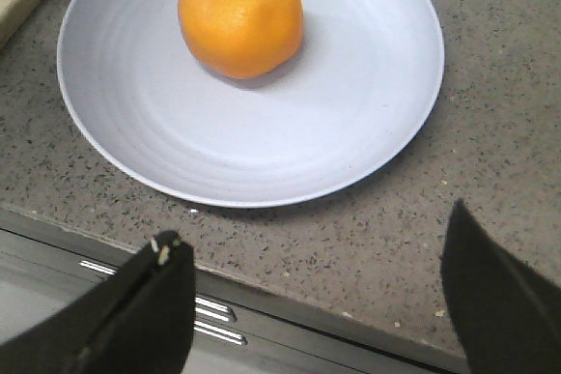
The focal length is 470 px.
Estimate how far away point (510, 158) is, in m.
0.287
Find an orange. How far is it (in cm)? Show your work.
Location: (238, 2)
Opposite edges: (180, 28), (300, 4)
Size in pixels = sqrt((300 - 180)^2 + (28 - 4)^2) = 122 px
Physical size ≈ 7.1 cm
Distance = focal length * physical size / size in pixels = 470 * 7.1 / 122 = 27.4 cm
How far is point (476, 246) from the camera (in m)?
0.098
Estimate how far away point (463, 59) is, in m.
0.325
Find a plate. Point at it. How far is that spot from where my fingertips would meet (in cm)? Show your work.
Where the fingertips would meet: at (318, 261), depth ≈ 11.7 cm
Plate: at (293, 134), depth ≈ 28.6 cm
Ahead = object depth - fingertip depth = 28.6 - 11.7 = 16.9 cm
Right of the fingertips ≈ -1.1 cm
Down from the fingertips ≈ -3.0 cm
Distance = sqrt(ahead^2 + right^2 + down^2) = sqrt(16.9^2 + (-1.1)^2 + (-3.0)^2) = 17.2 cm
